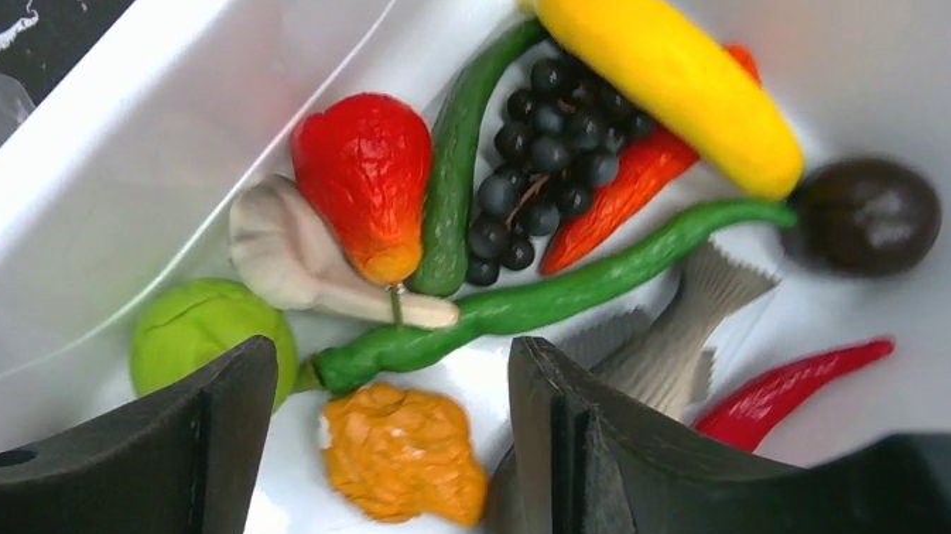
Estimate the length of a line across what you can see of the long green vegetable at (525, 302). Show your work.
Physical size ≈ 23.1 cm
Edges: (318, 382), (781, 204)
Size in pixels = √((781 - 318)² + (382 - 204)²) = 496 px
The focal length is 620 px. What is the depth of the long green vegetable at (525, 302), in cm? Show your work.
Distance from the camera = focal length · physical size / size in pixels = 620 · 23.1 / 496 = 28.9 cm
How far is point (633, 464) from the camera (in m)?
0.068
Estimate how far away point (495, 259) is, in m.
0.278
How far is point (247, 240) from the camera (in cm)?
23.9
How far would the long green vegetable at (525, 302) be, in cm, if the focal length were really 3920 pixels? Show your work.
Distance from the camera = focal length · physical size / size in pixels = 3920 · 23.1 / 496 = 182.6 cm
